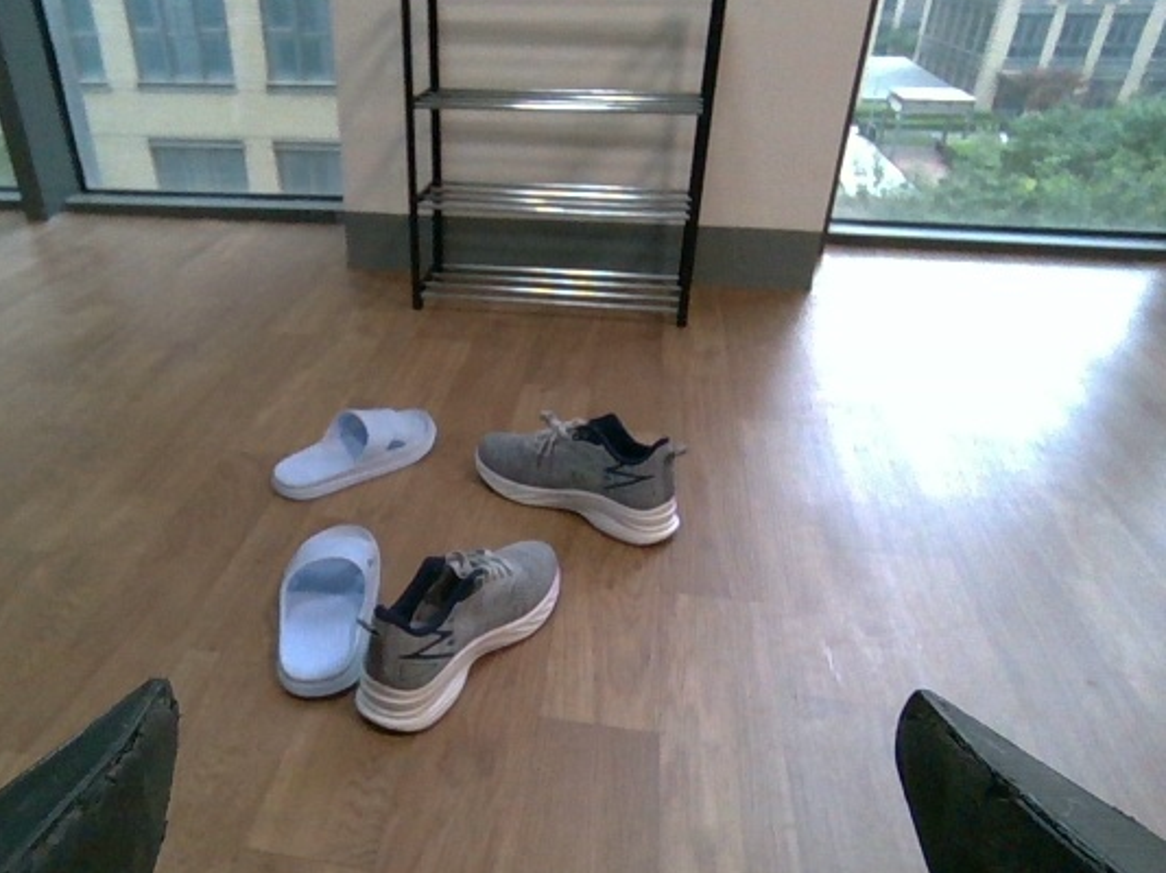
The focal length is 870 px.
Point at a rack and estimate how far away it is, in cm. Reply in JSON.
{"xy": [605, 286], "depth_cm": 164.0}
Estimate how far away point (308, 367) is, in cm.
139.0
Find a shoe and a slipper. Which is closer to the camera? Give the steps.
Shoe: pixel (474, 603), depth ≈ 75.8 cm
Slipper: pixel (367, 441), depth ≈ 108.1 cm
Compare the depths: 75.8 < 108.1
Closer to the camera: shoe
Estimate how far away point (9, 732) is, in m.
0.748
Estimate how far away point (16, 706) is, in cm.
77.5
